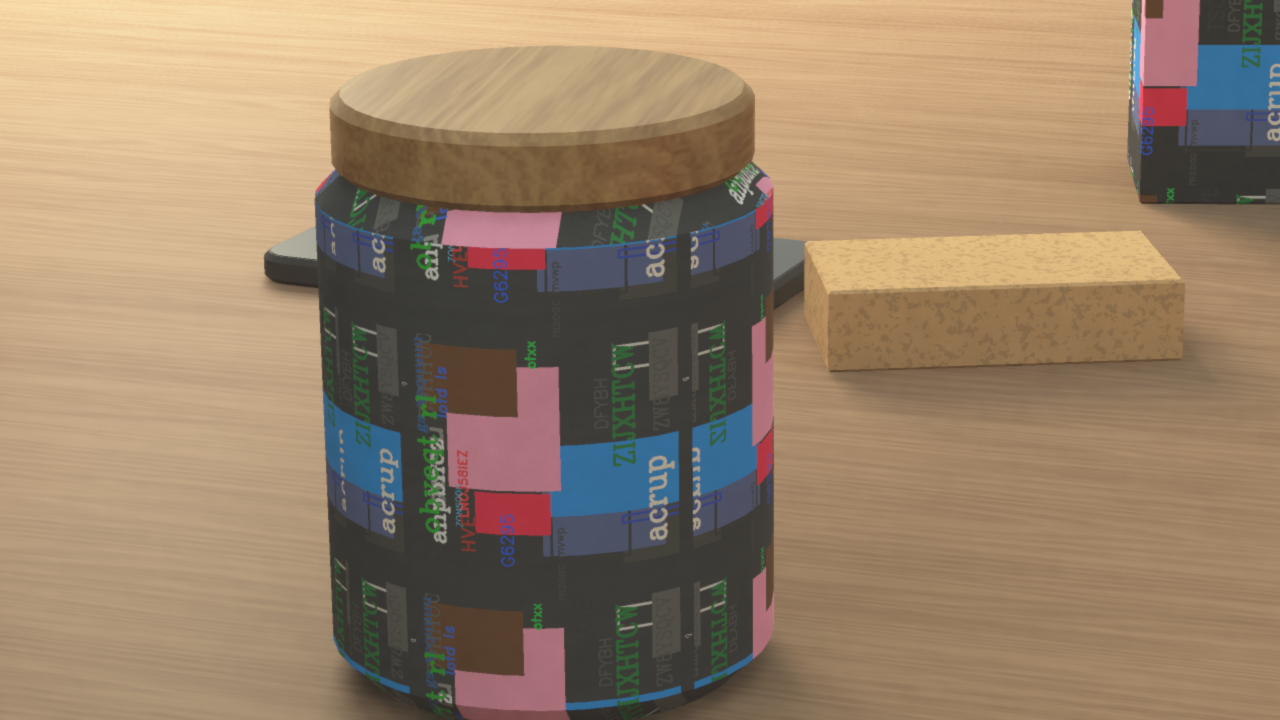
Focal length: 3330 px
Where along the depth axis is the jar at (548,381), counting from the camera in mm?
607 mm or so.
Taking the box at (992,301) as the reference, how far behind it is the spot at pixel (805,189) in depth in mm?
185 mm behind.
Looking at this photo, is the spot at pixel (760,53) farther from the camera than the spot at pixel (546,215)? True or false?
true
Which is nearest the camera out of the spot at pixel (370,302) and the spot at pixel (729,28)?
The spot at pixel (370,302) is the nearer one.
Which one is farther, camera-wise: the spot at pixel (1067,421) or the spot at pixel (759,490)?
It's the spot at pixel (1067,421).
